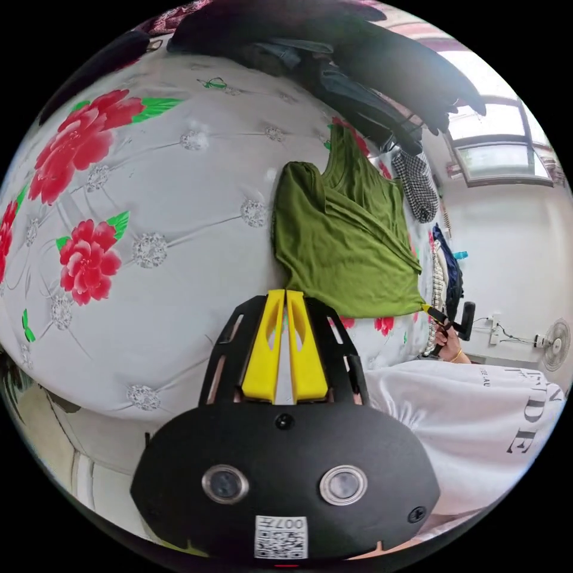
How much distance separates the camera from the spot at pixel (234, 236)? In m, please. 0.16 m, roughly.
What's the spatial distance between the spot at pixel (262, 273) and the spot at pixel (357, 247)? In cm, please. 18 cm
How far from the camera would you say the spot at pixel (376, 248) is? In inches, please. It's about 12 in away.
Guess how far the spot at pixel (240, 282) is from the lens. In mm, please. About 170 mm.
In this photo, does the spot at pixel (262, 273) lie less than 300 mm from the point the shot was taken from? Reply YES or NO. YES
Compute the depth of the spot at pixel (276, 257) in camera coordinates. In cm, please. 19 cm from the camera.
